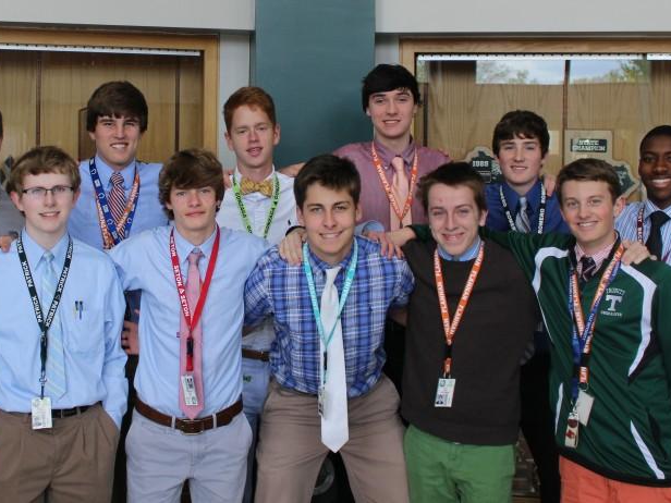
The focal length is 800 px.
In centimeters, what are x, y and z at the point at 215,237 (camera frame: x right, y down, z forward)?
(-45, -5, 301)

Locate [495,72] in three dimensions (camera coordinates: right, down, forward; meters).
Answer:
(0.87, -0.98, 4.51)

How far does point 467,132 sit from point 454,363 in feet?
6.40

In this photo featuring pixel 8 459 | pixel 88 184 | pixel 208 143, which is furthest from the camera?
pixel 208 143

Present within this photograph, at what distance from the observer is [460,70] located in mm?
4477

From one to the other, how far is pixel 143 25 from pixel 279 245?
1754 mm

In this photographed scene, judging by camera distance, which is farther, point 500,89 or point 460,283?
point 500,89

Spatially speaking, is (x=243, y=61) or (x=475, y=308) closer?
(x=475, y=308)

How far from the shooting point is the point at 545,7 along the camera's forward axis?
4250mm

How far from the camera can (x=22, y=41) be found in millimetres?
4130

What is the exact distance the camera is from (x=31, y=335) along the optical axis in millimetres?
2728

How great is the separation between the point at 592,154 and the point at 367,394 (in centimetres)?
224

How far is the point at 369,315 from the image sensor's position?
3008 millimetres

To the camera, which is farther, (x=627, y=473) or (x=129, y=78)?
(x=129, y=78)

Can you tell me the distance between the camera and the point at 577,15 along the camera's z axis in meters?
4.25

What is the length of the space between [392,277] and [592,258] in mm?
704

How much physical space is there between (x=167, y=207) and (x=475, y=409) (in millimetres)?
1380

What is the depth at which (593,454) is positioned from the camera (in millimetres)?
2894

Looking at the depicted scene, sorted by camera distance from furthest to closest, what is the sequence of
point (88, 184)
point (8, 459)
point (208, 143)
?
point (208, 143) → point (88, 184) → point (8, 459)

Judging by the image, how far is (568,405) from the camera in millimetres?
2943

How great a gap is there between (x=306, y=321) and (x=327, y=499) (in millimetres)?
1294

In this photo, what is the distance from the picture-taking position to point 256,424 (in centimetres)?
340

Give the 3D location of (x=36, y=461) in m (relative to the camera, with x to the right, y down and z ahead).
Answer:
(-1.04, 0.73, 2.72)
